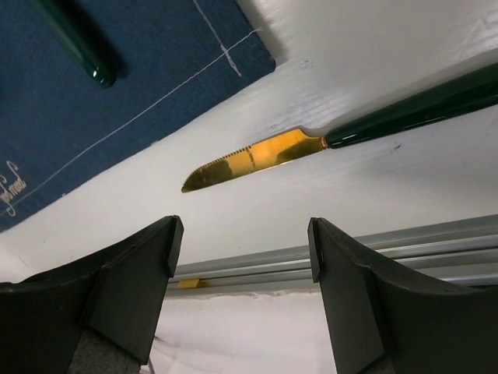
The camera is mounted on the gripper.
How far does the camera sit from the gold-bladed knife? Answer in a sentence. The camera is 12.2 cm from the gold-bladed knife.
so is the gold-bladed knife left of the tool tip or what no
